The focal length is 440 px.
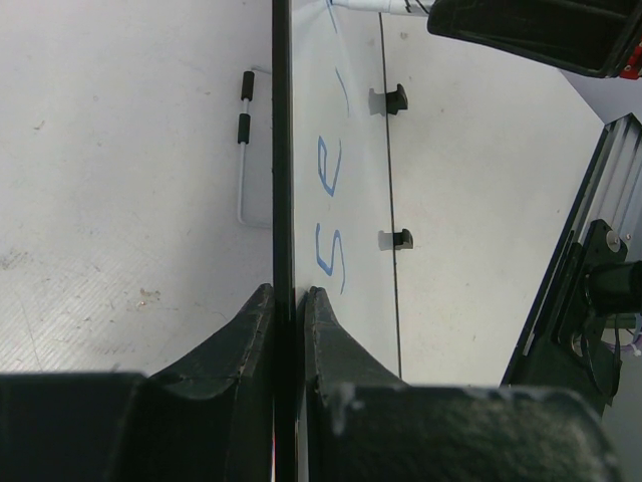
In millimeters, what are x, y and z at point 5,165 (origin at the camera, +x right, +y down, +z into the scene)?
(-230, -55, 307)

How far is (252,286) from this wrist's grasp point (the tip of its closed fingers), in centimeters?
23.1

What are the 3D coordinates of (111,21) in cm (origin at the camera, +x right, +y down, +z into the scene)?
(-17.7, -18.5, 36.0)

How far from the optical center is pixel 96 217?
32.8cm

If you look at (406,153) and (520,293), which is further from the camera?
(520,293)

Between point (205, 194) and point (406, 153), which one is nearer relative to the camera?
point (205, 194)

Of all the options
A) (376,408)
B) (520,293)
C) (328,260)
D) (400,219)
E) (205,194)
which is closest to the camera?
(376,408)

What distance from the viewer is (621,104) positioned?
0.68m

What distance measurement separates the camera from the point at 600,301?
1.767ft

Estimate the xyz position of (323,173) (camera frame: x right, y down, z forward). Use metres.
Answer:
(0.001, -0.027, 0.176)

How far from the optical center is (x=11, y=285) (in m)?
0.30

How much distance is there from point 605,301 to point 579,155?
21.0 cm

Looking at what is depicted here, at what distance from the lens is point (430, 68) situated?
20.25 inches

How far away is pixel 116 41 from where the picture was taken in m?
0.36

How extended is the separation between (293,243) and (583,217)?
0.58 m

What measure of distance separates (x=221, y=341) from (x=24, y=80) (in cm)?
33.9

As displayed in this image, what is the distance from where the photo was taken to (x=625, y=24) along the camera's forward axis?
0.577 ft

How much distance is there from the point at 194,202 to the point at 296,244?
254 millimetres

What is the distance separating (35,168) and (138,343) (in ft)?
0.50

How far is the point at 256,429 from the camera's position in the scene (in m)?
0.07

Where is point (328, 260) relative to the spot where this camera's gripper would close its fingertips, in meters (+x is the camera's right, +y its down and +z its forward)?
(0.013, -0.011, 0.024)

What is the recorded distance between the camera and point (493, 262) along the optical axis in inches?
19.82

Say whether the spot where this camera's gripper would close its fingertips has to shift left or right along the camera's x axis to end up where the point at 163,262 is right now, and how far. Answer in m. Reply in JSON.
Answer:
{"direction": "left", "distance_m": 0.117}

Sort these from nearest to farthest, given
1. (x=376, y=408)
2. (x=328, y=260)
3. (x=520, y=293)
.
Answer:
(x=376, y=408) → (x=328, y=260) → (x=520, y=293)

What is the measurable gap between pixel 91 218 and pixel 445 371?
1.182 ft

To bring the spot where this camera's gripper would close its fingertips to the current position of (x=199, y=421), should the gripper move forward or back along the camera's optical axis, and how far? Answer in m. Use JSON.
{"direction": "back", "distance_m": 0.104}
